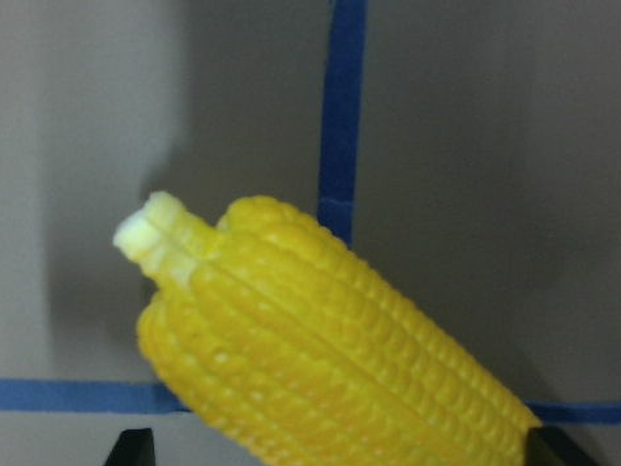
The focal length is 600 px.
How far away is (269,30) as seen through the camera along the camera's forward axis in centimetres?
15.7

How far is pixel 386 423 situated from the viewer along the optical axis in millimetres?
133

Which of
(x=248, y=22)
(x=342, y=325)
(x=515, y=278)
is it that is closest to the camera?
(x=342, y=325)

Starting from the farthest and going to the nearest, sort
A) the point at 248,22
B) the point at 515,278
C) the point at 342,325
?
the point at 515,278, the point at 248,22, the point at 342,325

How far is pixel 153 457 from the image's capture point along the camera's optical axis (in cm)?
14.5

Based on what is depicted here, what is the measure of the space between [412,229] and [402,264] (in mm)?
11

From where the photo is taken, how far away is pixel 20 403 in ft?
0.570

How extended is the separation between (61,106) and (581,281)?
6.03 inches

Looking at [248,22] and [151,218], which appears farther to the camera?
[248,22]

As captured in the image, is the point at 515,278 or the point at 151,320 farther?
the point at 515,278

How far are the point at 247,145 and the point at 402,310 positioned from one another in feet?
0.197

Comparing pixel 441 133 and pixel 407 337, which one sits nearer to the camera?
pixel 407 337

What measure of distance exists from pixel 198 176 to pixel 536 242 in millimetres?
97

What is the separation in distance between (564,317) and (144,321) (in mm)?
121

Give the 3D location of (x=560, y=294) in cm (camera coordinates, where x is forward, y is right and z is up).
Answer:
(17.9, 7.3, -1.8)

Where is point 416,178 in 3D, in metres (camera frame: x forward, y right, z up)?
(0.169, 0.029, 0.015)

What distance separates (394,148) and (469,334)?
0.060m

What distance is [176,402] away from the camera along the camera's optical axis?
17.7 centimetres

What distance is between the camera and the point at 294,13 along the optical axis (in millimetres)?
156

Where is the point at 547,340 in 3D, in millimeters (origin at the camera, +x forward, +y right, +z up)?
(182, 70, -32)

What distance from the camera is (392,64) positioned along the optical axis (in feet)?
0.529

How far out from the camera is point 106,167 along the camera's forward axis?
0.161m

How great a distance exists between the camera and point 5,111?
0.156m
